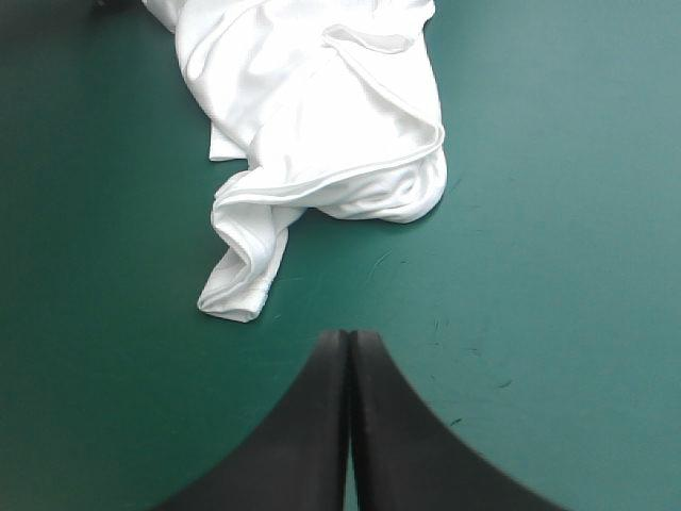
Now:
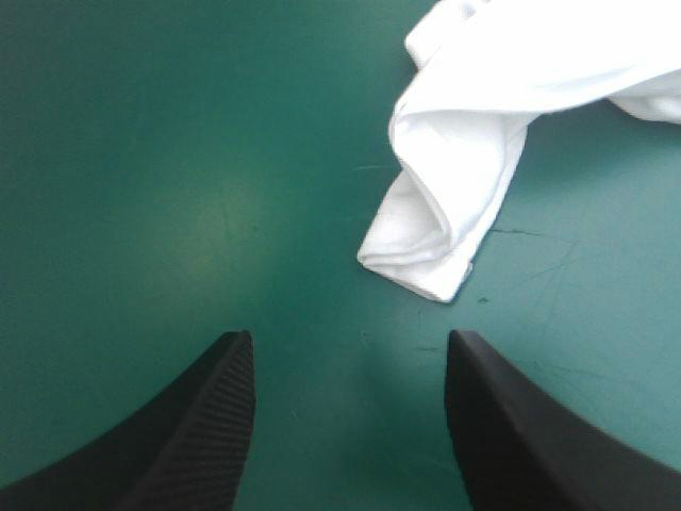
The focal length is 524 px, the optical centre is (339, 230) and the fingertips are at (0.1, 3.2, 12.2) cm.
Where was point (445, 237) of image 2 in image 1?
[248, 267]
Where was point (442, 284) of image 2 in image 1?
[251, 303]
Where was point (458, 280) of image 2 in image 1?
[260, 303]
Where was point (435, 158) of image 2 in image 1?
[237, 229]
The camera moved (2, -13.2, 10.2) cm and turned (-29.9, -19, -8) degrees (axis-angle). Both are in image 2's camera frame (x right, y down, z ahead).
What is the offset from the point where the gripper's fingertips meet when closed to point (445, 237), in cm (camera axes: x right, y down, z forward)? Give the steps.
Same point in image 1: (248, 267)
Lens distortion: small
Without the rotation = (248, 267) rotated by (29.9, 19, 8) degrees = (443, -28)
Shift in y = -28 - 237 = -265 px
Pixels from centre = -28 - 230 = -258 px
Depth = (focal length · move down - pixels from centre · move ahead) / shift = (524 · (-13.2) - (-258) · 10.2) / (-265) = (-6916.8 - (-2631.6)) / (-265) = -4285.2 / (-265) = 16.2 cm
Right of the camera = (x - centre x) · depth / focal length = (445 - 339) · 16.2 / 524 = 3.3 cm
Down from the camera = (y - centre y) · depth / focal length = (237 - 230) · 16.2 / 524 = 0.2 cm
Offset = (right, down, depth) - fingertips = (3.3, 0.2, 16.2) - (0.1, 3.2, 12.2) = (3.2, -3.0, 4.0) cm
Between the fingers? no
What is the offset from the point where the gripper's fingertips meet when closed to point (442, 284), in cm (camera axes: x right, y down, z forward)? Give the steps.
Same point in image 1: (251, 303)
Lens distortion: small
Without the rotation = (251, 303) rotated by (29.9, 19, 8) degrees = (441, 16)
Shift in y = 16 - 284 = -268 px
Pixels from centre = 16 - 230 = -214 px
Depth = (focal length · move down - pixels from centre · move ahead) / shift = (524 · (-13.2) - (-214) · 10.2) / (-268) = (-6916.8 - (-2182.8)) / (-268) = -4734 / (-268) = 17.7 cm
Right of the camera = (x - centre x) · depth / focal length = (442 - 339) · 17.7 / 524 = 3.5 cm
Down from the camera = (y - centre y) · depth / focal length = (284 - 230) · 17.7 / 524 = 1.8 cm
Offset = (right, down, depth) - fingertips = (3.5, 1.8, 17.7) - (0.1, 3.2, 12.2) = (3.4, -1.4, 5.5) cm
Between the fingers? no
